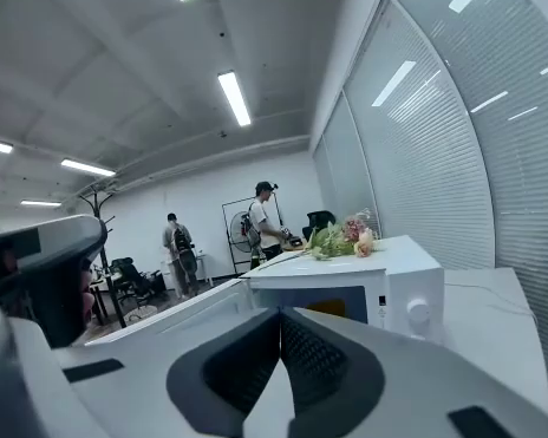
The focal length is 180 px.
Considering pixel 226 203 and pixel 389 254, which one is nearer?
pixel 389 254

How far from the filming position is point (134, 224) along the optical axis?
4.834 meters

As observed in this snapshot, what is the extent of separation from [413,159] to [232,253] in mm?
4271

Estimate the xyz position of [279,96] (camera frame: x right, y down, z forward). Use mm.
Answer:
(103, -2755, 3569)

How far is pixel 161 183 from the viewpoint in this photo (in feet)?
15.847

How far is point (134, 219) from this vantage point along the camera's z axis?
15.880ft

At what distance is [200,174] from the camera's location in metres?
4.710

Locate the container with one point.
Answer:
(334,308)

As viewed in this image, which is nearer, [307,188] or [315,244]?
[315,244]

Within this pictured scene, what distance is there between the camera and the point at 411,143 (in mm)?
1002

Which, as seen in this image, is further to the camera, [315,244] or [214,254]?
[214,254]

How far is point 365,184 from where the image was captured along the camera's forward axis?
1883mm

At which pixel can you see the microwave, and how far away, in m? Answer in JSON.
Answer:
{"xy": [398, 280], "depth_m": 0.266}

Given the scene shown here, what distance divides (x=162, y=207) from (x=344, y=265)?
559.0cm

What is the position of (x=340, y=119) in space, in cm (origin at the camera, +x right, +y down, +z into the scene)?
(85.1, -128.9, 206.0)

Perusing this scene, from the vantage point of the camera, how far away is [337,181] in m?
2.849

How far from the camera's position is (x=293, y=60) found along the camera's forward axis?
2565 millimetres

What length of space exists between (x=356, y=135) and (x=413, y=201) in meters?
1.045

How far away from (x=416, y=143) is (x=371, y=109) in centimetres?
62.0
